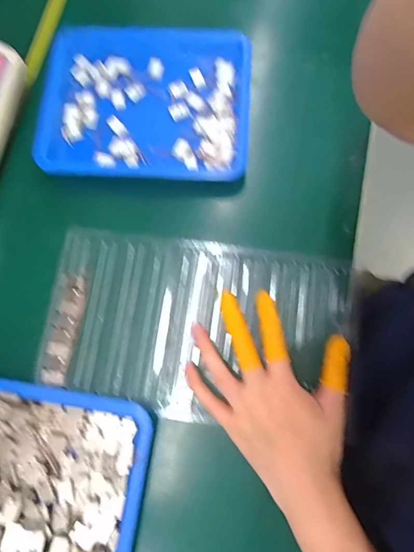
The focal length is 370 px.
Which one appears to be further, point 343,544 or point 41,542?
point 41,542

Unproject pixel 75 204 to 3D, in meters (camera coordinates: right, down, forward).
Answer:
(-0.134, -0.072, 0.378)

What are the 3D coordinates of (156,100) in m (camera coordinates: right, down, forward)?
(-0.056, -0.195, 0.413)

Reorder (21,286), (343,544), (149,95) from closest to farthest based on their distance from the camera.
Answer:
(343,544), (21,286), (149,95)

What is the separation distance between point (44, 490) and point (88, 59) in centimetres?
44.1

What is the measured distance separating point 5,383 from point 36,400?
0.031 m

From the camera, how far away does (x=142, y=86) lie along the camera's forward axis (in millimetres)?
416

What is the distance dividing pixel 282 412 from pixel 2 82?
1.385ft

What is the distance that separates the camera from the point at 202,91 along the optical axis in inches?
16.23

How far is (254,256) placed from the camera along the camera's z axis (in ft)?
1.215

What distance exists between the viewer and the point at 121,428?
0.333 m

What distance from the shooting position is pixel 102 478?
321 millimetres

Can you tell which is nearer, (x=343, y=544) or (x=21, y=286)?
(x=343, y=544)

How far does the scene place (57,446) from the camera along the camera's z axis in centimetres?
32.9

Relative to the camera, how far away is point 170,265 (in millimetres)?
371

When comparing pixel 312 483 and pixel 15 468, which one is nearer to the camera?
pixel 312 483

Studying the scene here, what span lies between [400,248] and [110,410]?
121.8 cm

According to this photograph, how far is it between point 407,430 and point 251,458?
12.0cm

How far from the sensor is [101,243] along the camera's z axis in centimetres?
37.8

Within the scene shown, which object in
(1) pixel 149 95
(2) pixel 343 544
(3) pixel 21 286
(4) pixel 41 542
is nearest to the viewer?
(2) pixel 343 544

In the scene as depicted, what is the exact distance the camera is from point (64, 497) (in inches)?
12.51

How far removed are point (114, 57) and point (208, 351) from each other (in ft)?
1.137

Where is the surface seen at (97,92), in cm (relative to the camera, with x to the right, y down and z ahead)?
(-12.2, -20.6, 41.8)
